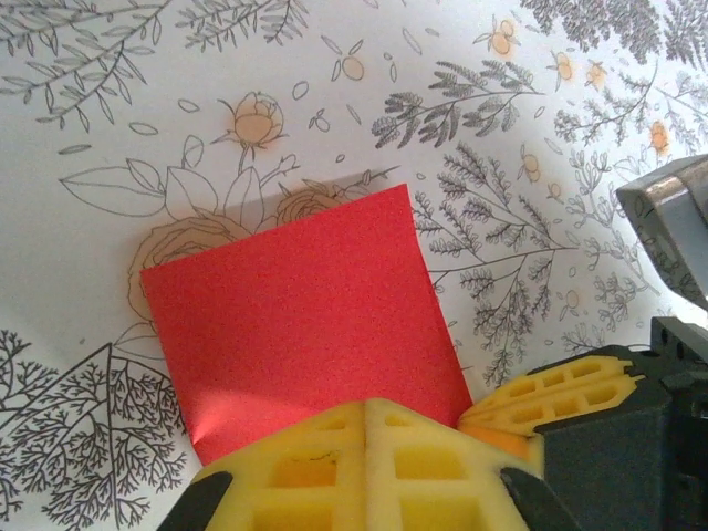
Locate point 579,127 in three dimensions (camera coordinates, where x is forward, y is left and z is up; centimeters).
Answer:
(23.1, -11.9, 7.5)

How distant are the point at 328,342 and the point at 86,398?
70mm

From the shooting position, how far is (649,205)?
0.127 m

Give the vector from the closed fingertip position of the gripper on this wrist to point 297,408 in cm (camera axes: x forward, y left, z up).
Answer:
(4.3, 2.1, -1.1)

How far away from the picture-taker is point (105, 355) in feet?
0.376

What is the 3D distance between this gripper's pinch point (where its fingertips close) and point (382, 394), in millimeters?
60

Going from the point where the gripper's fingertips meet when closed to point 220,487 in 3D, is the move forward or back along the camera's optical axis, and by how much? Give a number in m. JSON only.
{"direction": "back", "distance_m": 0.032}

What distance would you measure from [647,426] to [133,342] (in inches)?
5.72

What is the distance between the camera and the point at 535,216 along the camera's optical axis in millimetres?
205

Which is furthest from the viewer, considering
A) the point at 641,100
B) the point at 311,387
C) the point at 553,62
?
the point at 641,100

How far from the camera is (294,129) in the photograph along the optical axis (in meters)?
0.150

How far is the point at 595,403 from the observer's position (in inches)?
5.55

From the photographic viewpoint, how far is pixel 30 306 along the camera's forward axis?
0.355 feet

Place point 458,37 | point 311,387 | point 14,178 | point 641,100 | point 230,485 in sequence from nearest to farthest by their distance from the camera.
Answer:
point 230,485
point 14,178
point 311,387
point 458,37
point 641,100

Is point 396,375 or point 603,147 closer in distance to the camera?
point 396,375

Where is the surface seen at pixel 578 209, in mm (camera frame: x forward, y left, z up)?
(222, -114, 29)

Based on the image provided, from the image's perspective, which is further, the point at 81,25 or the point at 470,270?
the point at 470,270

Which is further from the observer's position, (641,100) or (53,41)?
(641,100)

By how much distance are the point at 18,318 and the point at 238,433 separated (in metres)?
0.065

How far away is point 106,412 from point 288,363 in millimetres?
51

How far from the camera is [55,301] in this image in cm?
11.1

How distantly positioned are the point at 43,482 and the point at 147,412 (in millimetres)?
27

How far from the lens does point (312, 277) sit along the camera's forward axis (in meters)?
0.143

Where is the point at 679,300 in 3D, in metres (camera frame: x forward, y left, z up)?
(0.261, -0.197, -0.021)

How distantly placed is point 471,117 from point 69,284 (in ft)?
0.545

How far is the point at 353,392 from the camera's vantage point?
0.147 metres

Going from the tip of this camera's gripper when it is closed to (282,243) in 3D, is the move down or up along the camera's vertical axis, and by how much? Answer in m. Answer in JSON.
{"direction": "up", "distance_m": 0.041}
